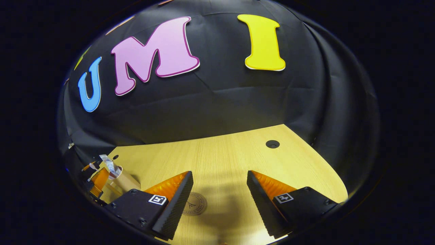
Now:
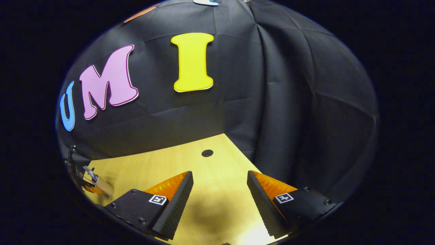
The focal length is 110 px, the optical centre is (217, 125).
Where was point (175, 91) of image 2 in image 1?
[245, 66]
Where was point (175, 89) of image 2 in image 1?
[246, 64]
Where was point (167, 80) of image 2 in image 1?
[234, 55]
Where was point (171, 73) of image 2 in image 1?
[240, 48]
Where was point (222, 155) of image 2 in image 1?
[291, 147]
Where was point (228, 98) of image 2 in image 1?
[296, 86]
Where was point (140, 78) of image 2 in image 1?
[201, 48]
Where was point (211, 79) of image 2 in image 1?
[283, 61]
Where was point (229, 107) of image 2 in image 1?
[295, 95]
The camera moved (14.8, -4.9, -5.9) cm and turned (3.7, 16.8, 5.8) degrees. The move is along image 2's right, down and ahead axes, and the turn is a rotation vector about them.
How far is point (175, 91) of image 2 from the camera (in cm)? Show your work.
In image 1: (245, 66)
Lens distortion: too large to triangulate
Depth: about 40.2 cm
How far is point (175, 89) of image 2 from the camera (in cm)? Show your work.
In image 1: (246, 64)
Lens distortion: too large to triangulate
Depth: about 39.9 cm
